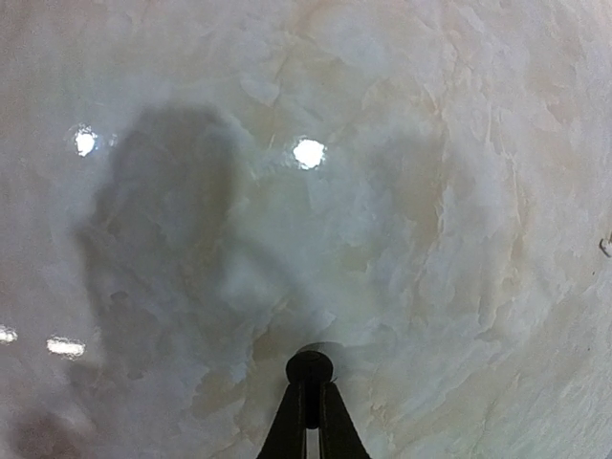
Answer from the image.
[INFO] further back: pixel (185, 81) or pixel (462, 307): Pixel (462, 307).
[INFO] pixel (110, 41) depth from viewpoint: 80 millimeters.
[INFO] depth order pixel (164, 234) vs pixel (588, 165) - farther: Pixel (588, 165).
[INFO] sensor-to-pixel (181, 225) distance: 96 millimeters.
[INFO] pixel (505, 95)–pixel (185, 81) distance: 120 millimeters.
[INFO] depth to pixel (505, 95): 109 millimeters.
